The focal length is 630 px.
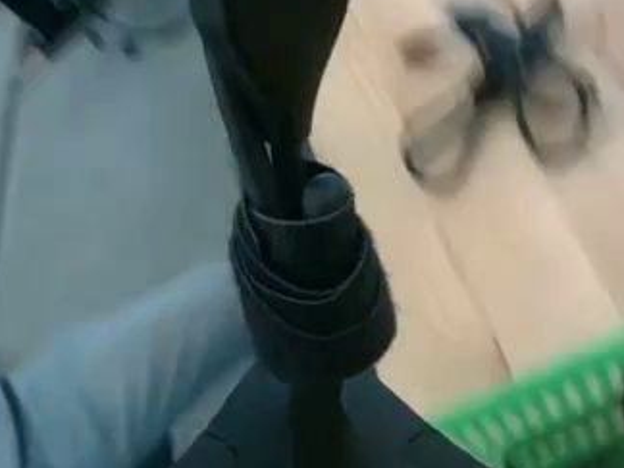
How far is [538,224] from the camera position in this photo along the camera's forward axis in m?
0.289

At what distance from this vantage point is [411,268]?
0.315 metres

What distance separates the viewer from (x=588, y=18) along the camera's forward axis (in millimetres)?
325

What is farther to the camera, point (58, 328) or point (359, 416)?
point (58, 328)

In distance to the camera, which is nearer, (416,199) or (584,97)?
(584,97)

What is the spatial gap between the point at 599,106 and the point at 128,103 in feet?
7.302

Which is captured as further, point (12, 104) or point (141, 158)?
point (12, 104)

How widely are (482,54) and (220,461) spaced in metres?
0.291

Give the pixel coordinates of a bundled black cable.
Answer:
(301, 210)

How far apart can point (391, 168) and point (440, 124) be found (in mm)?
34

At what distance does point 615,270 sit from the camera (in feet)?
0.861

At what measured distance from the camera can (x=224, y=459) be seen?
0.065 meters

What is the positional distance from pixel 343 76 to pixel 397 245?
0.136 meters

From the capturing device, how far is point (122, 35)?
263.1 centimetres

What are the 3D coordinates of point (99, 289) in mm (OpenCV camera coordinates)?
(-669, 175, 1892)

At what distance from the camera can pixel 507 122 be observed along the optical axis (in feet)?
1.061

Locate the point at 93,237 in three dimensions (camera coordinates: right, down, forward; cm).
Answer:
(-74.4, 1.2, 205.3)

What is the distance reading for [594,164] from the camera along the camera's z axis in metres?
0.288
